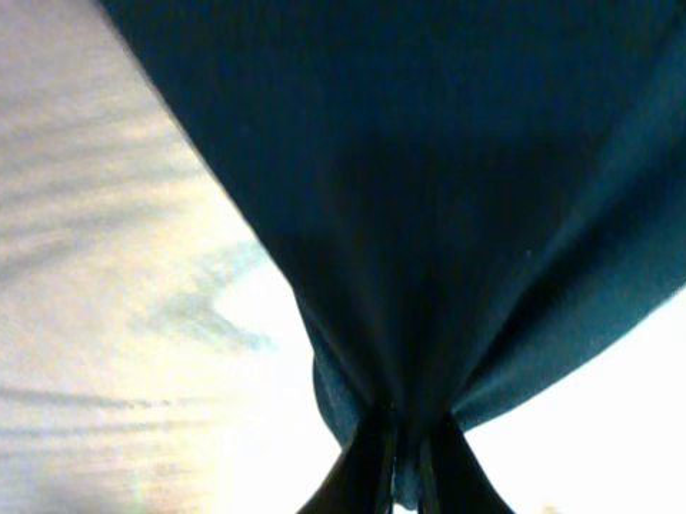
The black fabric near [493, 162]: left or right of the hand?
Right.
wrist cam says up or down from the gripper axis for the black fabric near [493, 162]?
Up.
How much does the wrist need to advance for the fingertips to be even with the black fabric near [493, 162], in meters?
Approx. 0.052 m.
